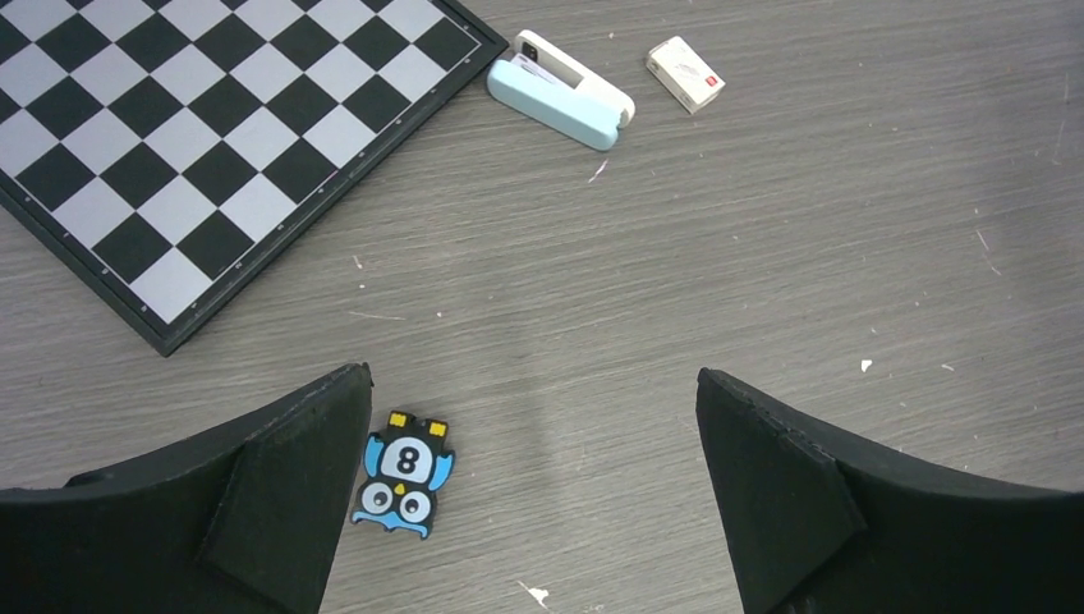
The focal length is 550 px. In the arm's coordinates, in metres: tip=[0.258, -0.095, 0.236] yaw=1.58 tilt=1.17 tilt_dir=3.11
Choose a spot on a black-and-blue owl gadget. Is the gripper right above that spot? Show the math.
Black-and-blue owl gadget: at (403, 473)
Where the gripper would land: (501, 437)
Offset right in the picture ≈ -0.058 m
Offset up in the picture ≈ -0.023 m
Picture right, in the arm's axes = (cos(yaw), sin(yaw)) = (cos(1.58), sin(1.58)) = (-0.009, 1.000)
Picture up, in the arm's axes = (-sin(yaw), cos(yaw)) = (-1.000, -0.009)
Move = offset right × picture right + offset up × picture up = -0.058 × (-0.009, 1.000) + (-0.023) × (-1.000, -0.009) = (0.024, -0.058) m
New position = tip + move = (0.258, -0.095) + (0.024, -0.058) = (0.282, -0.153) m
Length of the move = √(0.024² + (-0.058)²) = 0.063 m
Lined up (within 0.02 m)? 0.063 ≥ 0.02, so no
